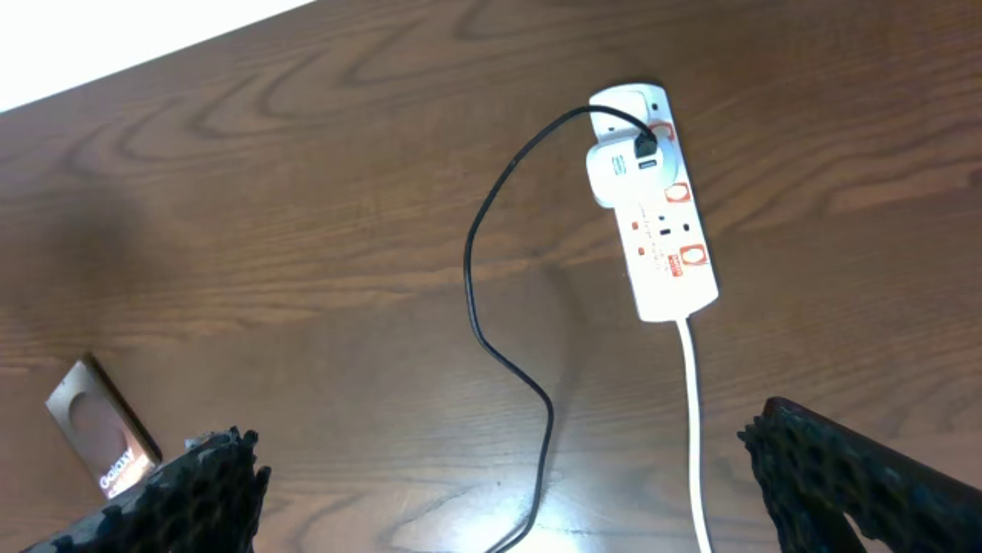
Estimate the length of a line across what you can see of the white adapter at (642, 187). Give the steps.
Physical size ≈ 20.5 cm
Edges: (614, 88), (680, 319)
Size in pixels = √((680 - 614)² + (319 - 88)²) = 240 px
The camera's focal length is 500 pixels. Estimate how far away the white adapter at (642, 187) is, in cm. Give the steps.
Distance from the camera = focal length · physical size / size in pixels = 500 · 20.5 / 240 = 42.7 cm
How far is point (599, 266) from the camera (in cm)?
44.8
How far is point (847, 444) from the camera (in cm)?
7.3
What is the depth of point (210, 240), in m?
0.553
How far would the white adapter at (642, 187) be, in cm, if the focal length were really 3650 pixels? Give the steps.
Distance from the camera = focal length · physical size / size in pixels = 3650 · 20.5 / 240 = 311.8 cm
